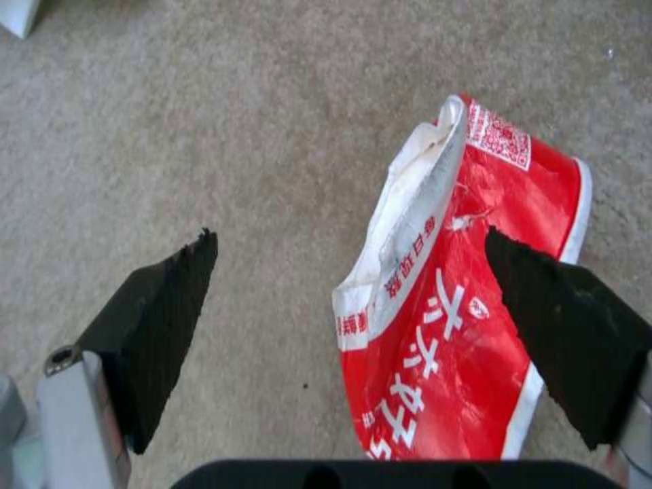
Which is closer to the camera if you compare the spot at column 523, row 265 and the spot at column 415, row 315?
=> The spot at column 523, row 265.
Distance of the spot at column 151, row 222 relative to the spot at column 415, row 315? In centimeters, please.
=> 19.4cm.
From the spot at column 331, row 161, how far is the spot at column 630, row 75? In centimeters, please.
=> 19.1cm.
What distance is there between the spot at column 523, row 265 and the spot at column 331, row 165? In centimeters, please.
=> 14.4cm.
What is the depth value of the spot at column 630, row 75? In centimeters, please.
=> 20.6cm.
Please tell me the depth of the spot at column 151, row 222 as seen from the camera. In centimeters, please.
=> 24.1cm.
